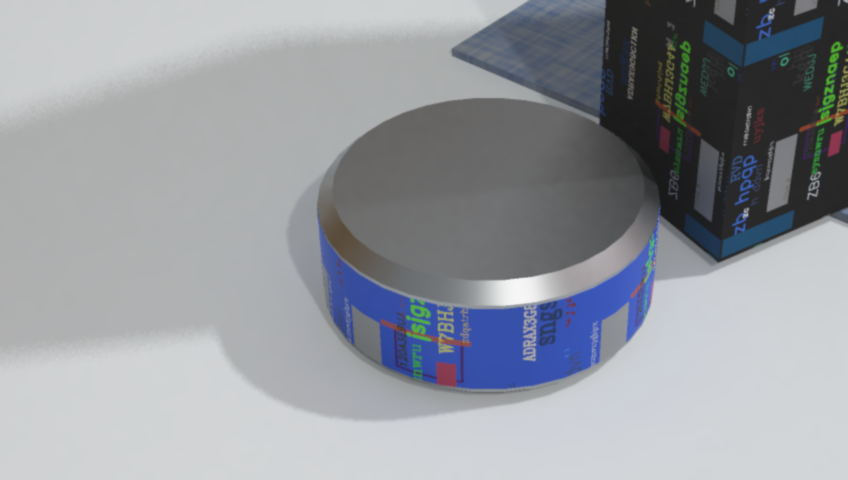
The estimated width of the can is 8.1 centimetres.
The depth at the can is 35.6 centimetres.
